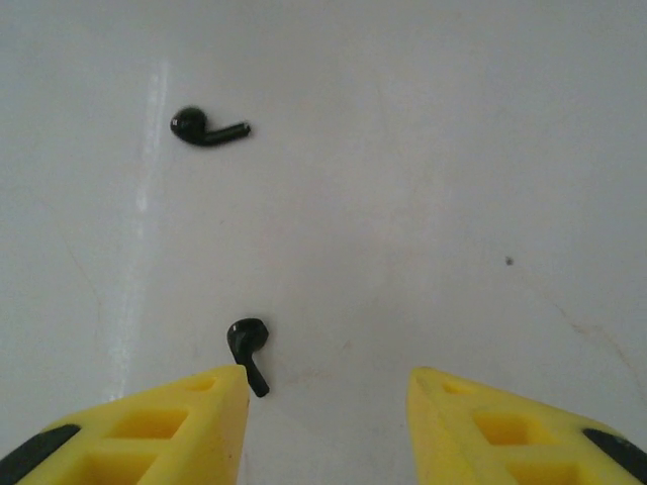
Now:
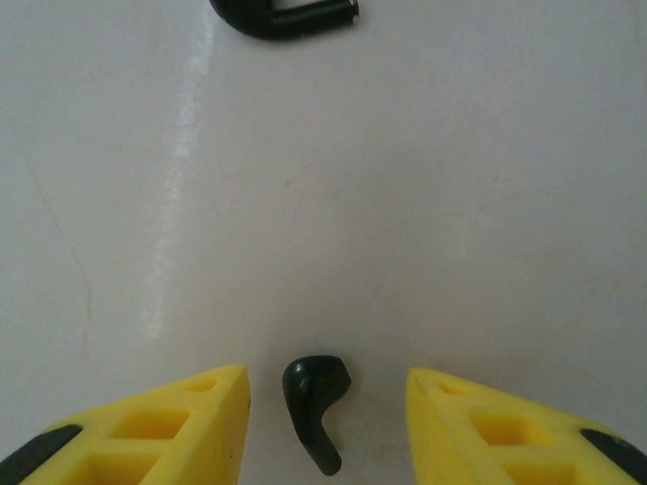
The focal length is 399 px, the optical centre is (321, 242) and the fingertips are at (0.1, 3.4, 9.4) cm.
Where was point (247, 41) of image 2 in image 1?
[192, 148]
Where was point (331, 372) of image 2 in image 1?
[254, 328]
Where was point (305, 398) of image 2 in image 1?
[243, 347]
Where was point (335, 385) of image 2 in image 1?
[258, 336]
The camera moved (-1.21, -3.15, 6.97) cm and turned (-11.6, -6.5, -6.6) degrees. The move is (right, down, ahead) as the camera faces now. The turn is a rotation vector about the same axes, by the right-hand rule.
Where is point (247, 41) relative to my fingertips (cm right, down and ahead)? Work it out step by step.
Same point in image 1: (192, 148)
Lens distortion: small
Without the rotation = (192, 148) rotated by (11.6, 6.5, 6.6) degrees = (250, 49)
Disparity in y = 49 - 41 = 8 px, too small to triangulate
Depth by eye ≈ 9.3 cm
Right of the camera = (x - centre x) × depth / focal length = (247 - 321) × 9.3 / 399 = -1.7 cm
Down from the camera = (y - centre y) × depth / focal length = (41 - 242) × 9.3 / 399 = -4.7 cm
Offset = (right, down, depth) - fingertips = (-1.7, -4.7, 9.3) - (0.1, 3.4, 9.4) = (-1.8, -8.1, -0.1) cm
Between the fingers? no
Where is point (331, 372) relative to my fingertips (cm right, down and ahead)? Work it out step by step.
Same point in image 1: (254, 328)
Lens distortion: small
Without the rotation = (254, 328) rotated by (11.6, 6.5, 6.6) degrees = (296, 240)
Disparity in y = 240 - 372 = -132 px
Pixels from centre = 240 - 242 = -2 px
Depth = (focal length × move down - pixels from centre × move ahead) / disparity = (399 × (-3.15) - (-2) × 6.97) / (-132) = (-1256.85 - (-13.94)) / (-132) = -1242.91 / (-132) = 9.4 cm
Right of the camera = (x - centre x) × depth / focal length = (331 - 321) × 9.4 / 399 = 0.2 cm
Down from the camera = (y - centre y) × depth / focal length = (372 - 242) × 9.4 / 399 = 3.1 cm
Offset = (right, down, depth) - fingertips = (0.2, 3.1, 9.4) - (0.1, 3.4, 9.4) = (0.1, -0.3, 0.0) cm
Between the fingers? yes
